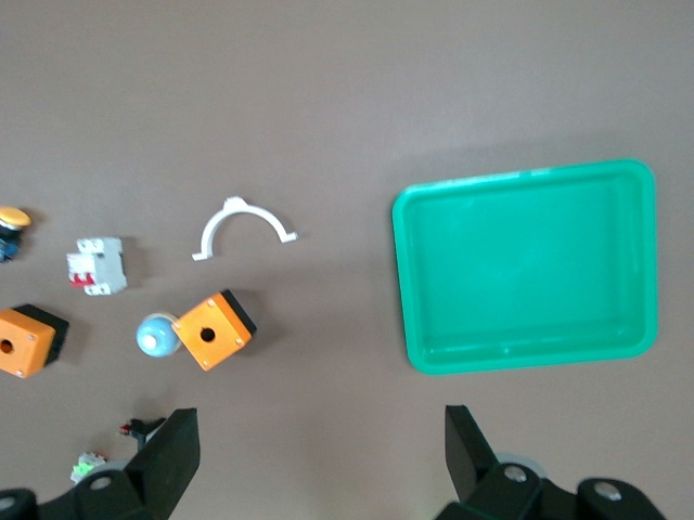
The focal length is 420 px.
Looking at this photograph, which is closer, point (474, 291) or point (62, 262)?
point (474, 291)

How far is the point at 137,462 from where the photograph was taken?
11.5 centimetres

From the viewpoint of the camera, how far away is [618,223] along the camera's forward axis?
0.557 metres

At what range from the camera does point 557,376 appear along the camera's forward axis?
600mm

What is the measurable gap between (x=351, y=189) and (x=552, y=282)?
12.04 inches

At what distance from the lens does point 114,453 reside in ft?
2.225

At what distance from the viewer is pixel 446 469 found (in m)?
0.638

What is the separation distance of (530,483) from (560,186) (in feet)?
1.758

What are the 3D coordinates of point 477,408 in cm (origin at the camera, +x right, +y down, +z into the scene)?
(18.9, 21.8, 61.8)

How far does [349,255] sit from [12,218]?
0.489 metres

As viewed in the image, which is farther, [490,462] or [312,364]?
[312,364]

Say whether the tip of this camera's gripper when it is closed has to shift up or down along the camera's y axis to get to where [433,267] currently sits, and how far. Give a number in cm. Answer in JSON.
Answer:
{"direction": "up", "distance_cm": 5.2}

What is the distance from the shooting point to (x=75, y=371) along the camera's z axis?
0.659 m

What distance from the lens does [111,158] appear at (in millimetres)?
599

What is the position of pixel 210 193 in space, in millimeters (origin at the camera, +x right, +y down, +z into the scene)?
(-197, -97, 596)

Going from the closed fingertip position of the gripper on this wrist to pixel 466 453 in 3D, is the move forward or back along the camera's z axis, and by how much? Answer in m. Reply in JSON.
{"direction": "back", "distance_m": 0.044}

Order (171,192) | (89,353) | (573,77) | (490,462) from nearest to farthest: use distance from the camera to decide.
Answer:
(490,462), (573,77), (171,192), (89,353)

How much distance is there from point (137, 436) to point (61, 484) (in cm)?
19.8

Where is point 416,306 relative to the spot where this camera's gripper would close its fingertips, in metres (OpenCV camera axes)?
(0.104, 0.002, 0.417)

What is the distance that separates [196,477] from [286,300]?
0.337 m

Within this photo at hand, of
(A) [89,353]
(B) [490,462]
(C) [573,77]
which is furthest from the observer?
(A) [89,353]

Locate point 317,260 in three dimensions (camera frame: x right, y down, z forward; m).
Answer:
(-0.046, -0.002, 0.600)

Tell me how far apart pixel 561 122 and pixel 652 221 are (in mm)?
170

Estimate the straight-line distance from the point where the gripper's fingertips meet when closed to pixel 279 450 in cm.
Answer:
55.3

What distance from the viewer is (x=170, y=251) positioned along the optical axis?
2.019 ft

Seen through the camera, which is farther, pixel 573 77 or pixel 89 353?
pixel 89 353

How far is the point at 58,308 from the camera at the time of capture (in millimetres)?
644
